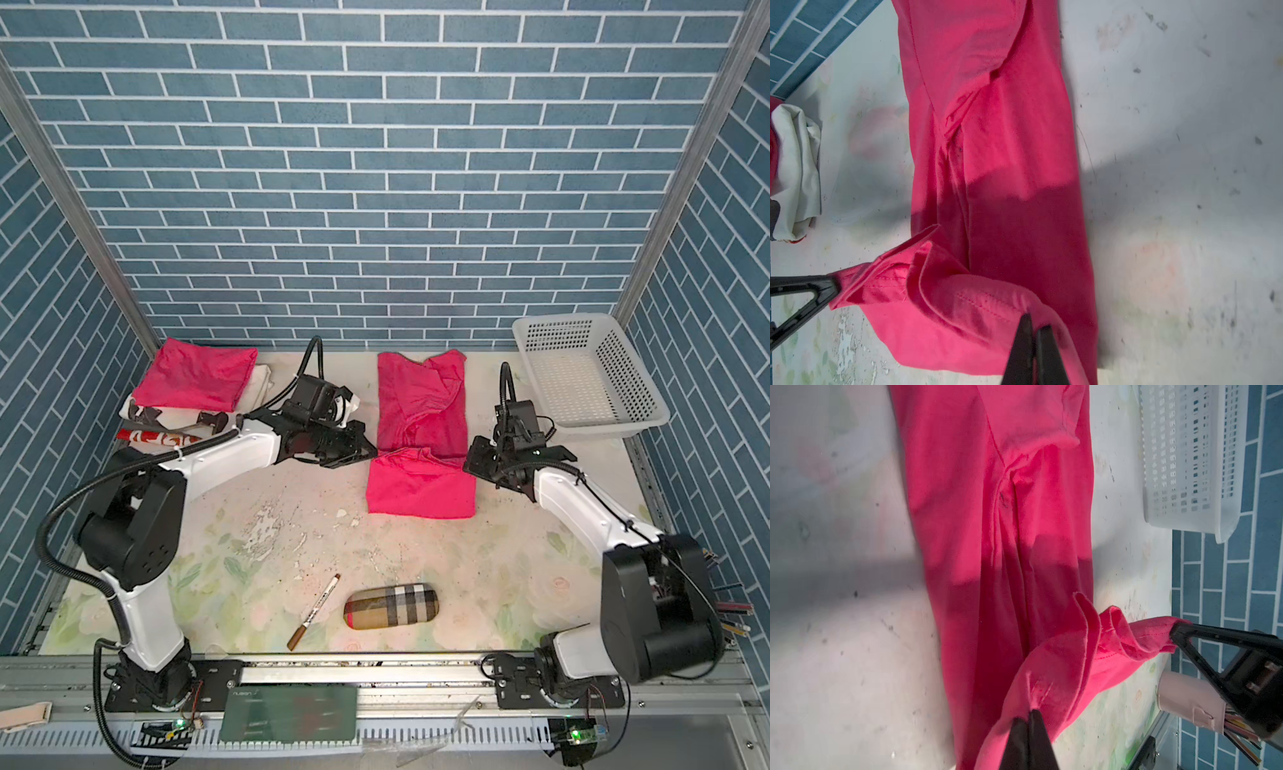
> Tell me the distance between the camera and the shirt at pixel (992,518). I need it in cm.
16.2 cm
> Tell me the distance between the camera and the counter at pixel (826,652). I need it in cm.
11.7 cm
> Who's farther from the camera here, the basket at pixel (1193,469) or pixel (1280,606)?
pixel (1280,606)
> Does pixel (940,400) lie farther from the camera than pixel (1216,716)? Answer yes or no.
no
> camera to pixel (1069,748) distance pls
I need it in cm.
27.5 cm
